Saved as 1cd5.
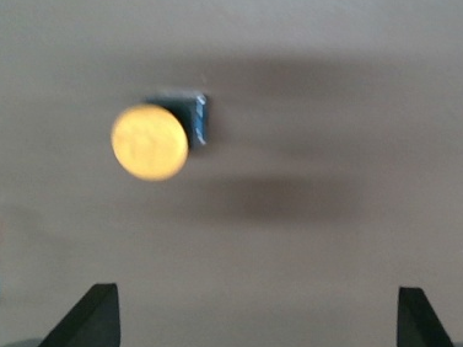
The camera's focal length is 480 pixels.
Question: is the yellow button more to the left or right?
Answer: left

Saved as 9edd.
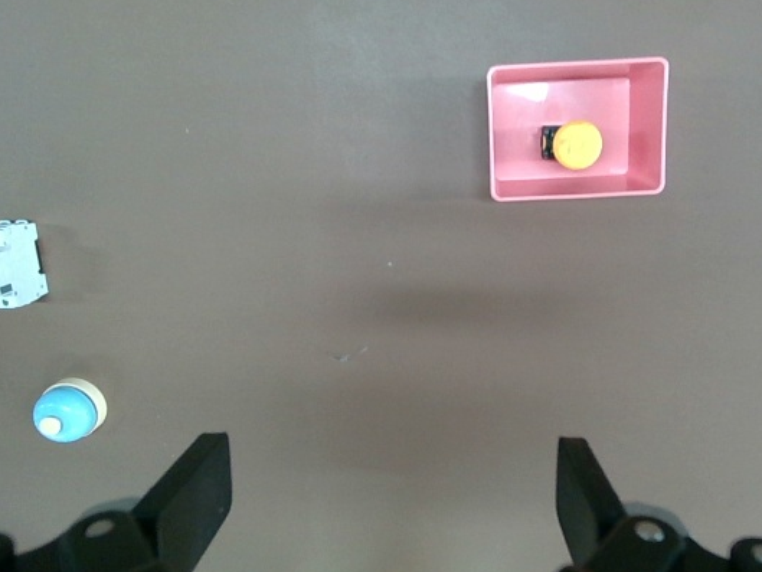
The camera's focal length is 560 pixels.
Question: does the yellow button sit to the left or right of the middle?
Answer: right

